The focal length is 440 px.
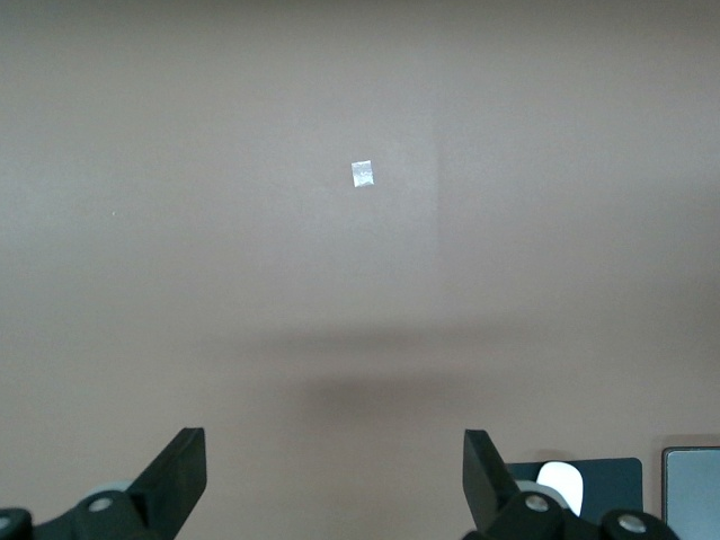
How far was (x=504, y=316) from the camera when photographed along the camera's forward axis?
54.6 cm

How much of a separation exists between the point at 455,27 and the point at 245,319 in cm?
44.3

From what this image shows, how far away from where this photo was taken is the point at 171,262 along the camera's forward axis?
0.56m

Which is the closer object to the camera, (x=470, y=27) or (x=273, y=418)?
(x=470, y=27)

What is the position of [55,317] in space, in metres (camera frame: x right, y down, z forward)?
(-0.404, 0.063, 0.577)

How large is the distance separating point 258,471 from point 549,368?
1.323ft

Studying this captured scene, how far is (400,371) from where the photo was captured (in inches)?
21.97

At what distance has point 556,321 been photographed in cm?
54.3

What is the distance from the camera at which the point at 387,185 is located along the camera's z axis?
1.775ft

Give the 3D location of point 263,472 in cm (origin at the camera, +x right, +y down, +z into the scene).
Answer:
(-12.9, 27.1, 57.8)

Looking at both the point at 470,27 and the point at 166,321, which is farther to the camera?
the point at 166,321

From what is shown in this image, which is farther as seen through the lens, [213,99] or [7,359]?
[7,359]

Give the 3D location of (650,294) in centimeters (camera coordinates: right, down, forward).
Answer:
(36.0, 3.1, 53.4)

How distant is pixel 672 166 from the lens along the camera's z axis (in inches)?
20.51

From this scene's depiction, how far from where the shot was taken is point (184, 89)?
0.54m

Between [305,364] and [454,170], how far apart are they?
0.31m

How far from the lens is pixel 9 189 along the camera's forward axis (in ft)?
1.86

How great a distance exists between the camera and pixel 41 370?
58.4 cm

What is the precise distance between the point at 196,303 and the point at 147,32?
343mm

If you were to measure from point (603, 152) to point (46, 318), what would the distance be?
2.437 ft

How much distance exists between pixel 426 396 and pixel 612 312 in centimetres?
25.5
